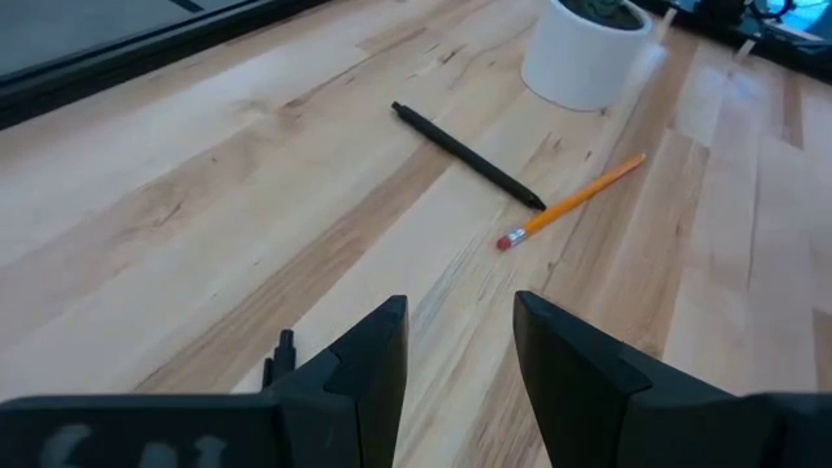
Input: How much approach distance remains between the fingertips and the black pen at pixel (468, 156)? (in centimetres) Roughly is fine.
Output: ~22 centimetres
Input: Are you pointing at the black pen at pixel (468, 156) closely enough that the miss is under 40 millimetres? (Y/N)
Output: Y
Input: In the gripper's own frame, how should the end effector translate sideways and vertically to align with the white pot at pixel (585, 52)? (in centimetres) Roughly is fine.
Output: 13 centimetres to the right, 8 centimetres up
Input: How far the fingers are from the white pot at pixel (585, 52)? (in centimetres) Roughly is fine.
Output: ~33 centimetres
